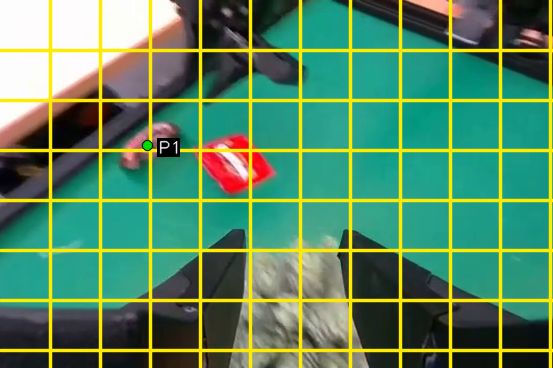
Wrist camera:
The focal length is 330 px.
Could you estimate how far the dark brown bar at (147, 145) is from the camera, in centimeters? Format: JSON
{"estimate_cm": 41.2}

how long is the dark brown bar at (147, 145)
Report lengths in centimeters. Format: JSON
{"estimate_cm": 8.5}

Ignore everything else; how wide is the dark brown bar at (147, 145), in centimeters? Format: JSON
{"estimate_cm": 3.4}

